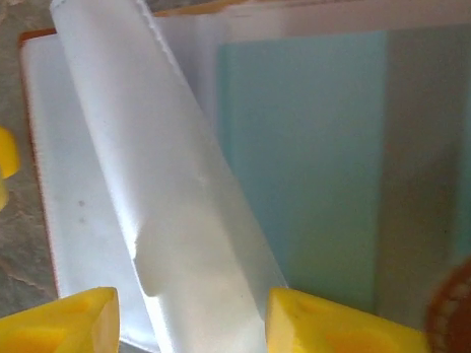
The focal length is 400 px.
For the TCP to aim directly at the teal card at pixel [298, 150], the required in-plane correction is 2.3 cm right and 3.6 cm up.
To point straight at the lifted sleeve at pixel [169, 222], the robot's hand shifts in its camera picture up.
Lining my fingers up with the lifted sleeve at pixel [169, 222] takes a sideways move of 0.6 cm left.
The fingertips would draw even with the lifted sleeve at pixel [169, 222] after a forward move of 1.0 cm.
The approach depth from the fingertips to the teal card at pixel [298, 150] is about 0.9 cm.
